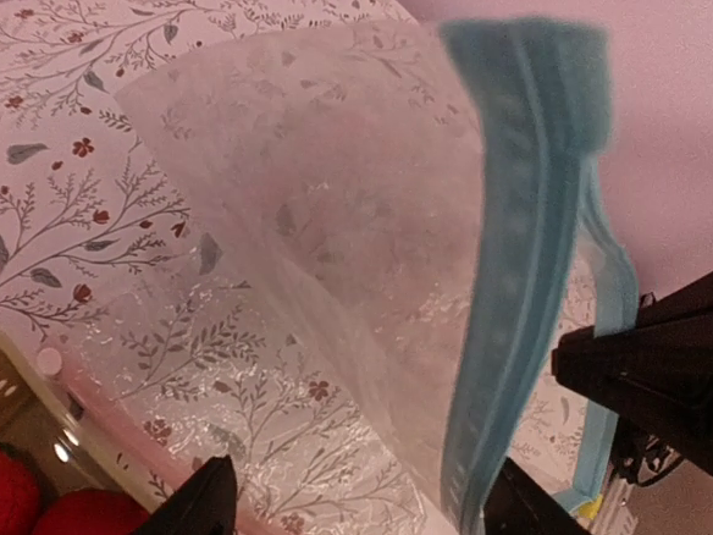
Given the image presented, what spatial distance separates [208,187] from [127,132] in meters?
0.08

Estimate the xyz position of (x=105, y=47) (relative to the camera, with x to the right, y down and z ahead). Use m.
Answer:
(-0.220, -0.193, 0.284)

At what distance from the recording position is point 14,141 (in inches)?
8.66

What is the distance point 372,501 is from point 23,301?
25.1 centimetres

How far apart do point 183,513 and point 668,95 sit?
2.020 feet

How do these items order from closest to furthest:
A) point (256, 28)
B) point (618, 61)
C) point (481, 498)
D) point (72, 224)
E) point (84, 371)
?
point (481, 498)
point (84, 371)
point (72, 224)
point (256, 28)
point (618, 61)

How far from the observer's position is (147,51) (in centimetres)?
30.2

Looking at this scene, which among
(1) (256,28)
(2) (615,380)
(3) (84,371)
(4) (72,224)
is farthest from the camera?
(1) (256,28)

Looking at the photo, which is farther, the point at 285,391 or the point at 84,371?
the point at 285,391

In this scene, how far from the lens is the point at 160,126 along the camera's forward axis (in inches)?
11.08

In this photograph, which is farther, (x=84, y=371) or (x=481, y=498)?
(x=84, y=371)

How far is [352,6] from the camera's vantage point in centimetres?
47.7

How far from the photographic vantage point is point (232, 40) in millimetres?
353

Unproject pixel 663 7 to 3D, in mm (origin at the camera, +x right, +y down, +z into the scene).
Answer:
(384, -325, 352)

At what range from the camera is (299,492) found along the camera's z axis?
0.23 m

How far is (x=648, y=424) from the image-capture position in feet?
0.35

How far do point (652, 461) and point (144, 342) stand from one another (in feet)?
1.76

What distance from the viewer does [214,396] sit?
8.96 inches

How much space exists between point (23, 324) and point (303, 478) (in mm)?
192

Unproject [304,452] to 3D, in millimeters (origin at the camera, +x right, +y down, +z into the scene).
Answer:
(-32, 113, 238)

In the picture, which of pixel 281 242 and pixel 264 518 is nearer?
pixel 264 518

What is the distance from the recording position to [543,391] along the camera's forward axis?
1.153 ft

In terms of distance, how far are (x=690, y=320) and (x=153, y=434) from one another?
0.25m
